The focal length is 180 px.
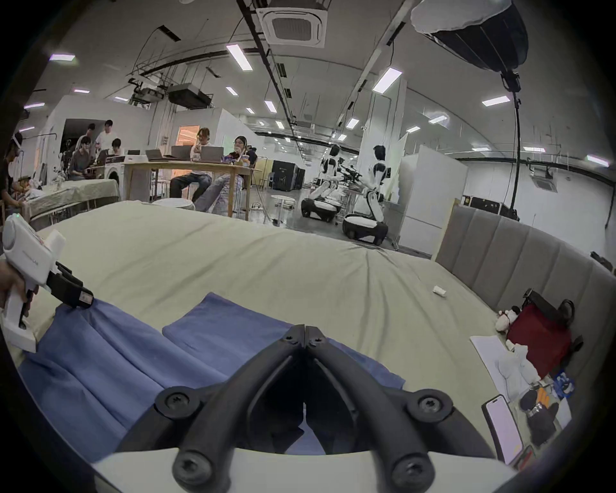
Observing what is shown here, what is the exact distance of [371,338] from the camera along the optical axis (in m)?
0.294

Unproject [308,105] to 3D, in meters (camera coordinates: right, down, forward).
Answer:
(-0.005, -6.605, 6.886)

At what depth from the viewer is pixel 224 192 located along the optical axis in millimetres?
2262

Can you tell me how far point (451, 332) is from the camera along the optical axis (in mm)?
318

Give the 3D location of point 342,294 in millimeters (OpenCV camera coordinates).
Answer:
(81, 113, 417)

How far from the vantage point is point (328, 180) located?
3.296 m

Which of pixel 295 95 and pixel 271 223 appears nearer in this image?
pixel 271 223

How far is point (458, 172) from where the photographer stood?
2177 mm

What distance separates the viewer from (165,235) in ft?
1.606

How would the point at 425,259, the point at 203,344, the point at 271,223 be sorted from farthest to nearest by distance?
the point at 271,223, the point at 425,259, the point at 203,344

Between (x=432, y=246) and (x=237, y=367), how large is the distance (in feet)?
10.834

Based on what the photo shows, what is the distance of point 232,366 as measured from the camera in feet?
0.602

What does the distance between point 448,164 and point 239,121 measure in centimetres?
786.8

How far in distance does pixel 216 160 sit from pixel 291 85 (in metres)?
7.147

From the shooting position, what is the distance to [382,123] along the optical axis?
4.517 m

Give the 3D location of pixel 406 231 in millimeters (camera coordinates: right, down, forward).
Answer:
(1597, -252, 2676)

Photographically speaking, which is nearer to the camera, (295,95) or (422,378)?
(422,378)

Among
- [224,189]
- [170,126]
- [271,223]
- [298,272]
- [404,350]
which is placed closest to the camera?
[404,350]

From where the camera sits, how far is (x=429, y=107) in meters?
4.414

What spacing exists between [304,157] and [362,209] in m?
5.668

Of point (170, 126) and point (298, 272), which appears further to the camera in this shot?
point (170, 126)

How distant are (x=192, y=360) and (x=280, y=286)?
0.248 m

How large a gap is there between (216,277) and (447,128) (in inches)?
348.84
